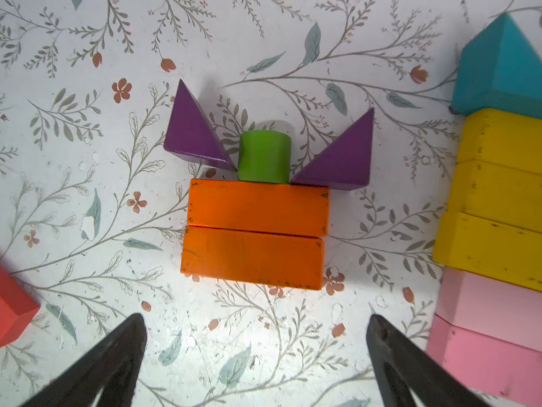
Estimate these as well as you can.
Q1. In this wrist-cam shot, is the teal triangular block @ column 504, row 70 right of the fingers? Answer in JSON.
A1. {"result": true}

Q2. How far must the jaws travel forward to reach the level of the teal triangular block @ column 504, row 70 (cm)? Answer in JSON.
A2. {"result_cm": 7.4}

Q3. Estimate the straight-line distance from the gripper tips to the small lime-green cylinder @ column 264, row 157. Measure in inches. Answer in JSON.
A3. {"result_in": 3.5}

